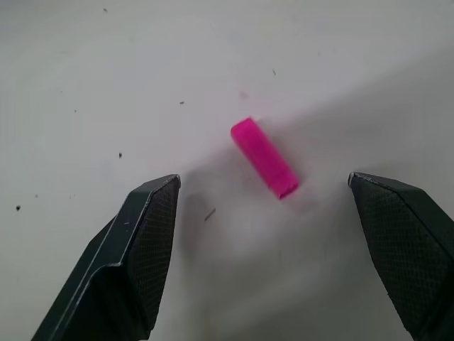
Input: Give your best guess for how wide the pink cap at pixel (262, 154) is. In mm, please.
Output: 10mm
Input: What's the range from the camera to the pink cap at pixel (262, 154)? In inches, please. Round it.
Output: 4in
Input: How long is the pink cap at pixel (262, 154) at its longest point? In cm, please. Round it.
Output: 3cm
